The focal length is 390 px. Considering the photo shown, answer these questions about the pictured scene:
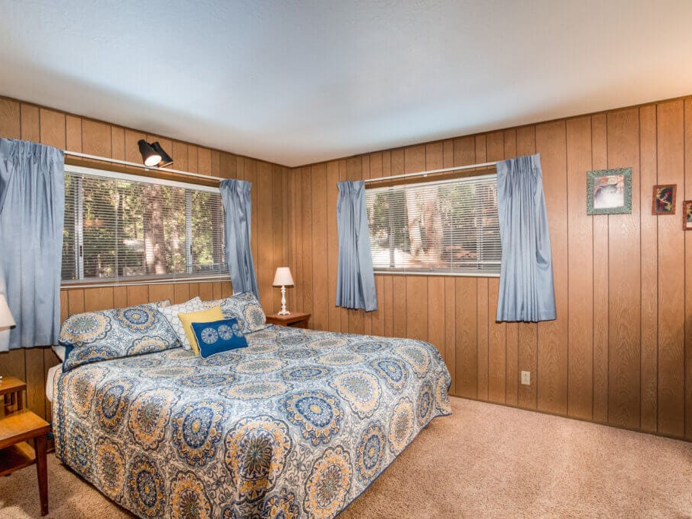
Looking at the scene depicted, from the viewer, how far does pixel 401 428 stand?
2.47m

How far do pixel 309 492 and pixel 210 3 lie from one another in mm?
2219

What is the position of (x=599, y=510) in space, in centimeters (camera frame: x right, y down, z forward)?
(137, 135, 206)

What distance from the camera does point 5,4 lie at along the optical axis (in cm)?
180

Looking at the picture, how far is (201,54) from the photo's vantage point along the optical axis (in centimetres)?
222

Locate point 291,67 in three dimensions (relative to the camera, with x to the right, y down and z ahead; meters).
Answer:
(-0.32, -1.15, 2.37)

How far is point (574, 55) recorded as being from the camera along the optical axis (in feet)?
7.14

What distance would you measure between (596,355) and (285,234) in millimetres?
3481

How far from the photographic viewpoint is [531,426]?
121 inches

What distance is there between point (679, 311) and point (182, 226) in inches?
165

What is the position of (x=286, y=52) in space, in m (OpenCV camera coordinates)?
(-0.32, -1.15, 2.19)

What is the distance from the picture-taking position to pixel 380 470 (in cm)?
225

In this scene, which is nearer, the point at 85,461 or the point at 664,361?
the point at 85,461

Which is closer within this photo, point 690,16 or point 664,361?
point 690,16

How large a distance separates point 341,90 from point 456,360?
8.71 feet

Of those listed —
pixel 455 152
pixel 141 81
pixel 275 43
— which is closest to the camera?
pixel 275 43

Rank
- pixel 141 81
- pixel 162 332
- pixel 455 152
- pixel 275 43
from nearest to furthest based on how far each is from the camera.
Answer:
pixel 275 43 → pixel 141 81 → pixel 162 332 → pixel 455 152

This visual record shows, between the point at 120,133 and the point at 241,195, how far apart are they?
48.4 inches

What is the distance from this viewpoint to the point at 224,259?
4.14 m

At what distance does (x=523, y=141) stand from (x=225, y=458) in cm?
328

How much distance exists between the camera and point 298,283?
16.2ft

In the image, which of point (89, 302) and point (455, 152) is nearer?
point (89, 302)

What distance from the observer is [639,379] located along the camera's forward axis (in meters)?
2.94
